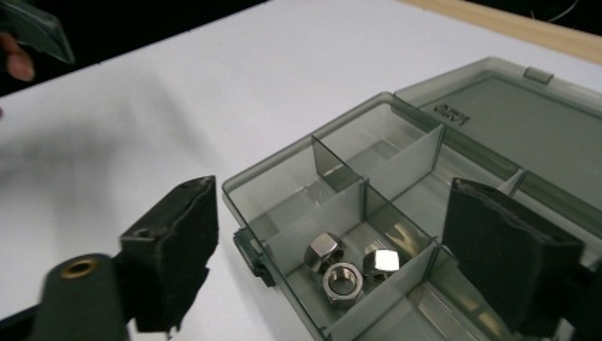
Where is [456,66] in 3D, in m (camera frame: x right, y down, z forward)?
(0.152, -0.101, 0.299)

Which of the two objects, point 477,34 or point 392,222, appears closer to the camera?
point 392,222

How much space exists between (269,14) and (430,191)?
36.9 cm

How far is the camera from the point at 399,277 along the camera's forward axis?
0.448 feet

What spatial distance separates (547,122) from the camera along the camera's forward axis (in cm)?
22.9

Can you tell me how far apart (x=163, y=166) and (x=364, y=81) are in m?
0.201

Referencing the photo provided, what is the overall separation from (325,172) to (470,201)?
13.1cm

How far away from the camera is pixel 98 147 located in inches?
11.63

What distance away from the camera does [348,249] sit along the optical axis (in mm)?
185

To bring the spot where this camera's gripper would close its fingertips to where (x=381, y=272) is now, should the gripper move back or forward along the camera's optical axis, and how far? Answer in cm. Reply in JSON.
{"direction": "forward", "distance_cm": 4.6}

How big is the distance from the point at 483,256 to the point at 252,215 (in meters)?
0.151

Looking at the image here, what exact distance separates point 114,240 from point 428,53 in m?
0.333

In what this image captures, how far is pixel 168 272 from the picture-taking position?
63 mm

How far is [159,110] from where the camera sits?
0.322m

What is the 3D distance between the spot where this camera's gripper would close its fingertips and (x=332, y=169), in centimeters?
8.5

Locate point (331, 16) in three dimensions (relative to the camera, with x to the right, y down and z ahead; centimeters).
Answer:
(4.2, -20.7, 41.3)

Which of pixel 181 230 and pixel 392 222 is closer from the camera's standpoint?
pixel 181 230

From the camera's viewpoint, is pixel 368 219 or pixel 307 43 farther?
pixel 307 43

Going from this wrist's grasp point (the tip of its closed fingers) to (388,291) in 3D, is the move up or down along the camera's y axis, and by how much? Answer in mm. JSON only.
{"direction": "down", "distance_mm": 49}

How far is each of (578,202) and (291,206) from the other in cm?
15.3

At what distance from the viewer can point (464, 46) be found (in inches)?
12.64

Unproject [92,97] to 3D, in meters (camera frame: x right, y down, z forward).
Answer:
(-0.248, -0.087, 0.366)

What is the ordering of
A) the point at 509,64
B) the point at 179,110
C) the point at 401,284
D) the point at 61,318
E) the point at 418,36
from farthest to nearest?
the point at 418,36
the point at 179,110
the point at 509,64
the point at 401,284
the point at 61,318

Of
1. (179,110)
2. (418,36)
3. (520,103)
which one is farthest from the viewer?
(418,36)

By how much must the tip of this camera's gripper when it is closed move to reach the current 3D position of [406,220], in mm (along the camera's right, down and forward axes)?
(43, 18, 39)

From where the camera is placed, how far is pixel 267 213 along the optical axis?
0.211 meters

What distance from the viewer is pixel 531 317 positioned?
6.3 centimetres
